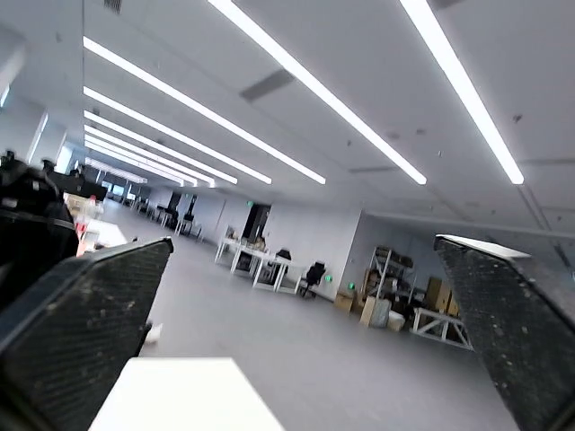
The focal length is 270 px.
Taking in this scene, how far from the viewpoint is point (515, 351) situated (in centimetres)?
6.1

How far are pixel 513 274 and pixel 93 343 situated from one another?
3.78 inches

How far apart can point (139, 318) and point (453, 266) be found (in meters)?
0.097

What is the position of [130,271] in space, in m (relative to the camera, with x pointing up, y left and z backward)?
(-0.012, 0.046, -0.075)

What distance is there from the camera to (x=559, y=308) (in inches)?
2.07

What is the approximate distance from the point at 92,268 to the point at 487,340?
98mm

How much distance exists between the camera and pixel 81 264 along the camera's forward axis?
6.1cm

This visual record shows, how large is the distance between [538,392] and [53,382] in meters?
0.094

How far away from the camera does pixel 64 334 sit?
0.172 feet

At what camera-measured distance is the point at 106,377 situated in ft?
0.215

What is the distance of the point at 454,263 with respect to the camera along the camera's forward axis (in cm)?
8.7

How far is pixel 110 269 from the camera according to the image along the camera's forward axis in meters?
0.066

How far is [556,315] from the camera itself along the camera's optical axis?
52 millimetres

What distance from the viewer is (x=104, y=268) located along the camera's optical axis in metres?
0.064

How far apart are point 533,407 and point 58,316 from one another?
96 mm

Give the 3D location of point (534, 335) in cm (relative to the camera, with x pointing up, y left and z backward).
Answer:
(-2.2, -4.9, -5.6)

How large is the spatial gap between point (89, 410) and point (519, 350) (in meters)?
0.096

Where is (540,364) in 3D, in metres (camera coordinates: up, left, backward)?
(-0.027, -0.049, -0.054)
